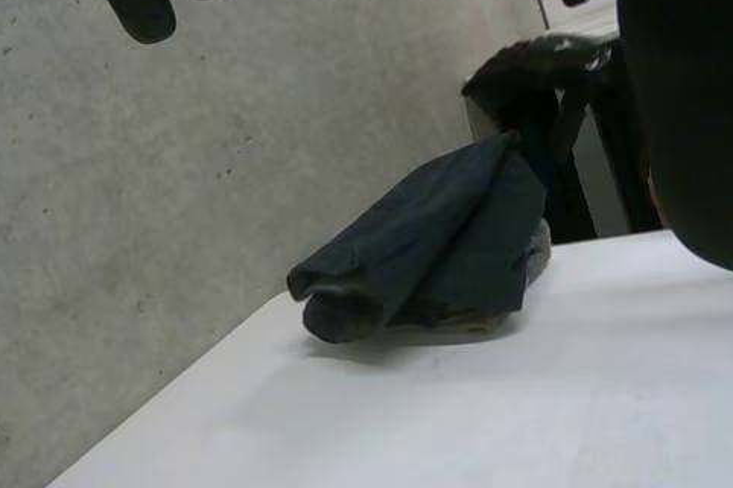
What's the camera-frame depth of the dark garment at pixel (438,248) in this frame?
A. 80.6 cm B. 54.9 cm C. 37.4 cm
B.

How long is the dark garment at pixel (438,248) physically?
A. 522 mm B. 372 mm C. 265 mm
C.

